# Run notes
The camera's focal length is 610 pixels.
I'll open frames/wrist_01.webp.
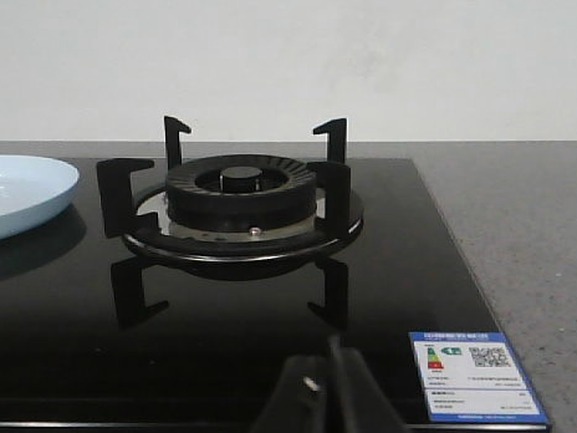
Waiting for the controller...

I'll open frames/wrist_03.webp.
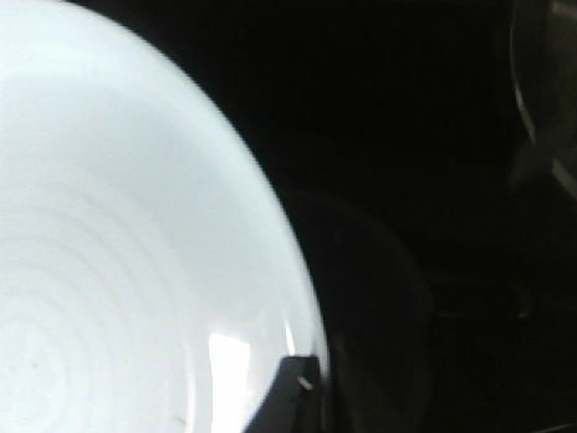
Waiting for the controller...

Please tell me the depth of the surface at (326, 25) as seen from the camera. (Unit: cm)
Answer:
25.0 cm.
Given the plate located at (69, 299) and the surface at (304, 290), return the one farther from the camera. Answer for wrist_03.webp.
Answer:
The plate located at (69, 299).
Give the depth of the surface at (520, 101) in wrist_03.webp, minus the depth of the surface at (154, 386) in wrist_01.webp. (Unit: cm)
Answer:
-4.3 cm.
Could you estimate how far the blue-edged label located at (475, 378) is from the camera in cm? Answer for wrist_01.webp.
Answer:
25.9 cm.
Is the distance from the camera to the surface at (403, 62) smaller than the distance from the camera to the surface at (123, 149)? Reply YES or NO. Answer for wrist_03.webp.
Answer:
NO.
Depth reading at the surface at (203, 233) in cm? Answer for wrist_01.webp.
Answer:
40.2 cm.
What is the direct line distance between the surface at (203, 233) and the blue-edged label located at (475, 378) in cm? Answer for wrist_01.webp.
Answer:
20.6 cm.
